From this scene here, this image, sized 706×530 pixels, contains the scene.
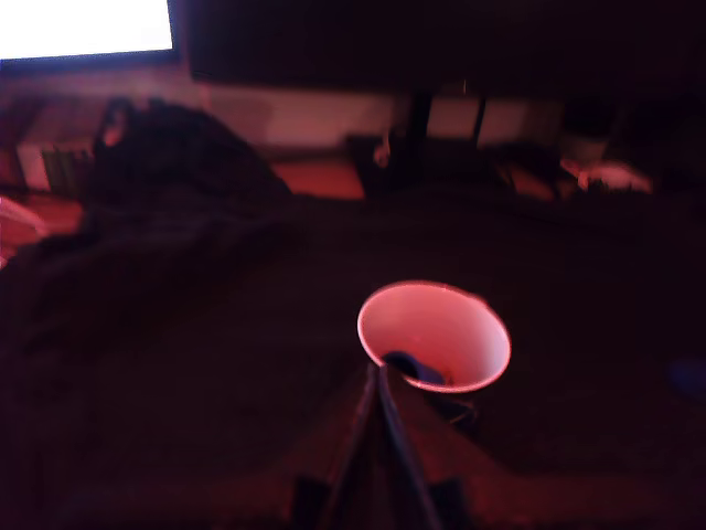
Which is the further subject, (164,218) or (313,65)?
(313,65)

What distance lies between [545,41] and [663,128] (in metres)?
0.238

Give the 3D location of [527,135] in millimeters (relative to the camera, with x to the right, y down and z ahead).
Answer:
(248, -195, 723)

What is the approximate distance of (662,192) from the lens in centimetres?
61.0

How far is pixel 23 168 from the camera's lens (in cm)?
55.2

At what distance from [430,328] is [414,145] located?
41.7cm

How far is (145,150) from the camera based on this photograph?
516mm

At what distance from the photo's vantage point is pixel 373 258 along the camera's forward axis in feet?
1.467

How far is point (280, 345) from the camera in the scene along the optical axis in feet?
1.158

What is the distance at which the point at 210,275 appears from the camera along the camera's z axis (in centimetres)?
40.3

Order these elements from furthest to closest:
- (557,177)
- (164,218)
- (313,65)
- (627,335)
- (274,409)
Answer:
(557,177) > (313,65) > (164,218) > (627,335) > (274,409)

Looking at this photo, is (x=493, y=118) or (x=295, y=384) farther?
(x=493, y=118)

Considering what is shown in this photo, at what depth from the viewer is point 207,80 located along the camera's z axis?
0.514 metres

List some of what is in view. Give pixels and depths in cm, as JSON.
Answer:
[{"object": "cup", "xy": [487, 319], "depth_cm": 28.5}, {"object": "faint blue blob", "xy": [685, 379], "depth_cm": 36.0}]

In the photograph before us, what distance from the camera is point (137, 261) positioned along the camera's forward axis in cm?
39.5

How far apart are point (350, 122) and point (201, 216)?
0.301 m

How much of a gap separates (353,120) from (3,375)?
1.625 feet

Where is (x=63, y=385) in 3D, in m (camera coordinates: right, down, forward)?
(-0.180, 0.071, 0.308)
